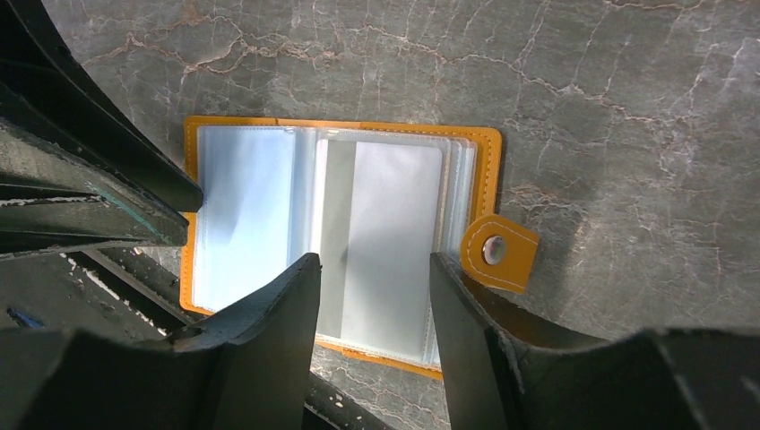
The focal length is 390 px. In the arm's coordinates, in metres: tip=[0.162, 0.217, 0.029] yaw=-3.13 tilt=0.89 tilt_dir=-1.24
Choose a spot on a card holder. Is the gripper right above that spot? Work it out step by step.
Card holder: pixel (367, 193)
Going straight down, the gripper lands at: (386, 256)
Gap right in the picture: about -0.008 m
Gap up in the picture: about 0.026 m
Picture right, in the arm's axes = (cos(yaw), sin(yaw)) = (cos(-3.13), sin(-3.13)) = (-1.000, -0.012)
Picture up, in the arm's axes = (-sin(yaw), cos(yaw)) = (0.012, -1.000)
Move = gap right * picture right + gap up * picture up = -0.008 * (-1.000, -0.012) + 0.026 * (0.012, -1.000) = (0.008, -0.026) m
New position = tip + move = (0.162, 0.217) + (0.008, -0.026) = (0.170, 0.191) m
Distance to move = sqrt(0.008^2 + (-0.026)^2) = 0.027 m
Lined up (within 0.02 m)? 0.027 >= 0.02, so no
